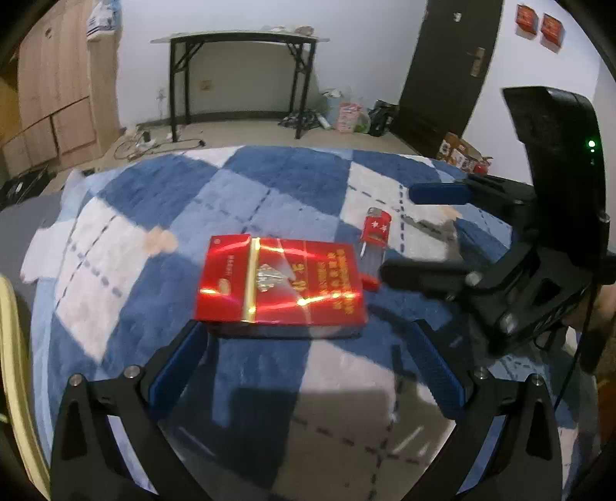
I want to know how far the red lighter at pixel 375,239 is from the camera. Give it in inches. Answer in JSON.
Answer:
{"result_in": 7.0}
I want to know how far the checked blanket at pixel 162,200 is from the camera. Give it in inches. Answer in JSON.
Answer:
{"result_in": 6.9}
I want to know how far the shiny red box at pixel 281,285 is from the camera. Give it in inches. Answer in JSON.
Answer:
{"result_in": 4.8}
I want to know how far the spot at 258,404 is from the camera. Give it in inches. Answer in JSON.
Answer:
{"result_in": 4.1}
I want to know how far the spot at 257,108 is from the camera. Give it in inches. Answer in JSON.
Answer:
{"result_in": 59.7}
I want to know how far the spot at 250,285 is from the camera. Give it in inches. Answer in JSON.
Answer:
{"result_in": 4.7}
